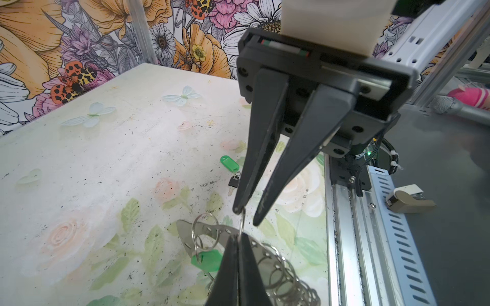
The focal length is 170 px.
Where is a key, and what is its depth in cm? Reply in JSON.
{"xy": [233, 180], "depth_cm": 33.5}
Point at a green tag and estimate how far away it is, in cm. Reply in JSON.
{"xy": [211, 257], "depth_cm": 24.4}
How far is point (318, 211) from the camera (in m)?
0.30
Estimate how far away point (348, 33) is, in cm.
8.5
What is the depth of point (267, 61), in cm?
10.2
